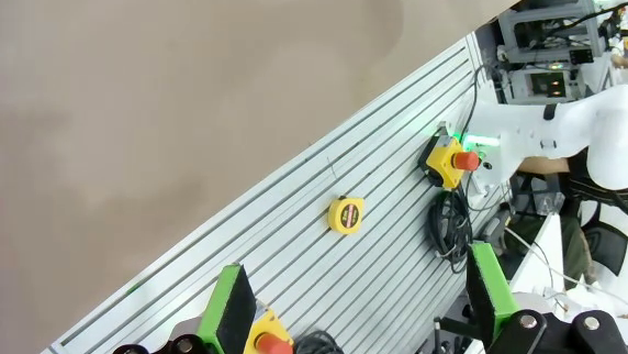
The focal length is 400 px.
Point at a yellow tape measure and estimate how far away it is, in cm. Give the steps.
Position in the image: (348, 214)
Edges: (342, 233), (347, 197)
Size in the image = √((347 - 342)² + (233 - 197)²) = 36 px
Actual size ≈ 5.8 cm
Distance = focal length × actual size / size in the image = 400 × 5.8 / 36 = 64.4 cm
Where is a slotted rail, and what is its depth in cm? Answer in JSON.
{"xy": [362, 167], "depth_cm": 68.2}
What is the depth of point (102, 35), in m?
0.270
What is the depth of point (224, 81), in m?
0.353
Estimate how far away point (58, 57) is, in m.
0.246
